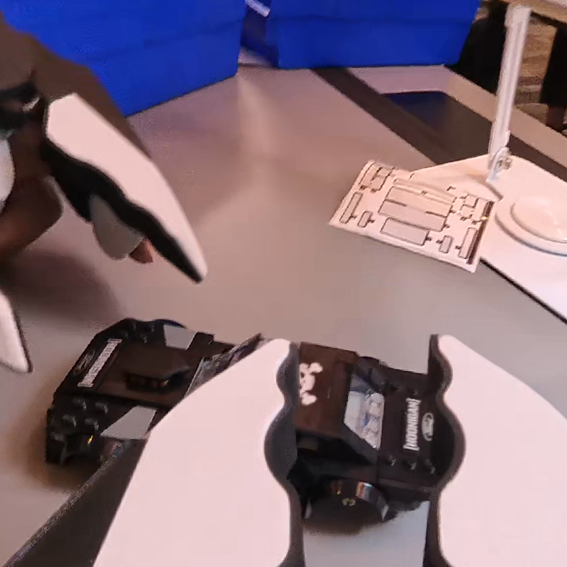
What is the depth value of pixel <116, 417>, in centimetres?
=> 20.6 centimetres.
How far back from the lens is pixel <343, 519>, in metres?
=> 0.201 metres.
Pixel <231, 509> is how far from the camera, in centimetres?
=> 7.7 centimetres.
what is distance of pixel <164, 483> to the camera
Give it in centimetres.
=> 8.4 centimetres.
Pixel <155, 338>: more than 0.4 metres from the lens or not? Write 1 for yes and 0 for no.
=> 0
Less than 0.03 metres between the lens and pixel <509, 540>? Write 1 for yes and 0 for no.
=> 0
